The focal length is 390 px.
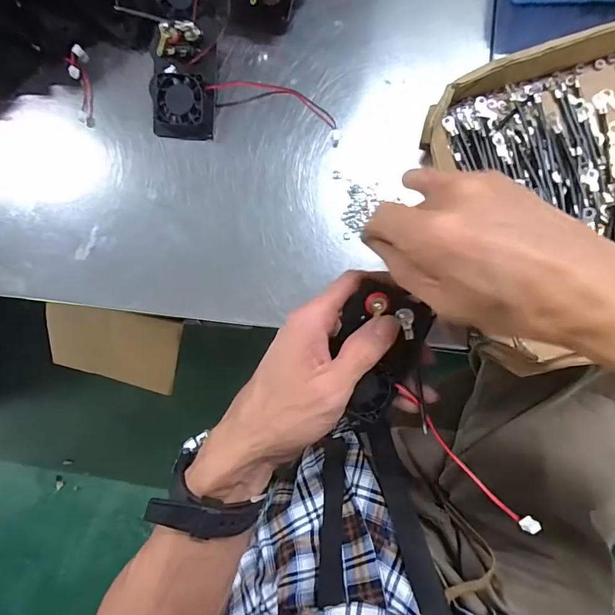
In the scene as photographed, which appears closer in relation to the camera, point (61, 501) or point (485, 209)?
point (485, 209)

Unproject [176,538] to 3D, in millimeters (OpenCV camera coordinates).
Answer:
(-87, 153, 259)

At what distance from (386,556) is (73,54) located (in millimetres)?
536

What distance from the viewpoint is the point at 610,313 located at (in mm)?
170

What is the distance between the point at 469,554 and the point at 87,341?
730 mm

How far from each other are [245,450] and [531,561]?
0.294 metres

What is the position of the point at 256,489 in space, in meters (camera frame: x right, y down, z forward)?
(-0.033, 0.119, 0.255)

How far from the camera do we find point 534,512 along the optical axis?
0.344 metres

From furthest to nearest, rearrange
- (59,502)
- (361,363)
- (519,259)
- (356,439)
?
(59,502) → (356,439) → (361,363) → (519,259)

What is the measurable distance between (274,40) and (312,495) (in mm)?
445

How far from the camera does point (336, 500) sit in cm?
40.5

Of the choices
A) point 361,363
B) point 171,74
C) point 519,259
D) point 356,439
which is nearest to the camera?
point 519,259

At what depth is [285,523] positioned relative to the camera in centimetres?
41.6

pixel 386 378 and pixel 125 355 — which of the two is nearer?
pixel 386 378

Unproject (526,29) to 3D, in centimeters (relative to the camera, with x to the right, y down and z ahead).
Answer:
(18.3, -23.2, 32.7)

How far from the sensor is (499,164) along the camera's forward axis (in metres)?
0.296

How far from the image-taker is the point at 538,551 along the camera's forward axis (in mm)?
340

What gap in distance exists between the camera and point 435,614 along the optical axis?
32.6cm

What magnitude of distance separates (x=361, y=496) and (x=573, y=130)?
37.3 cm

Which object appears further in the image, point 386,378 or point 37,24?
point 37,24

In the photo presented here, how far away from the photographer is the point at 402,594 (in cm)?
34.3

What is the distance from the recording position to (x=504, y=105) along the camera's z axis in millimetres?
304

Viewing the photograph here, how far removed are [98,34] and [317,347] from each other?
0.346m
